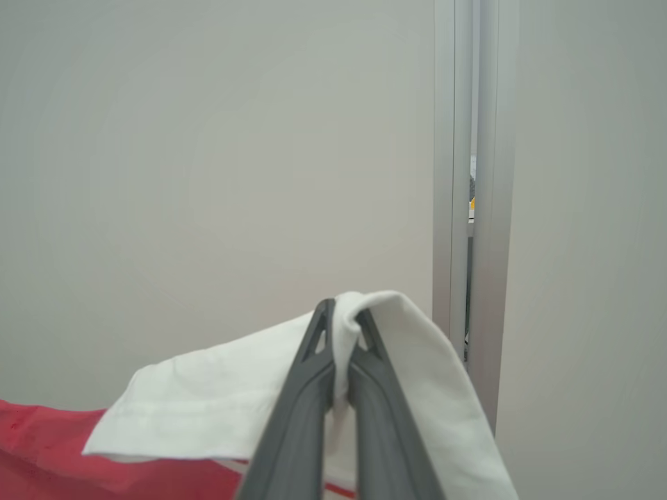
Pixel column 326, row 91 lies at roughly 38.5 centimetres from the camera.
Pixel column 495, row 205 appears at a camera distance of 34.8 centimetres.
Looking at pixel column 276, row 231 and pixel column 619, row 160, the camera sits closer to pixel column 619, row 160.
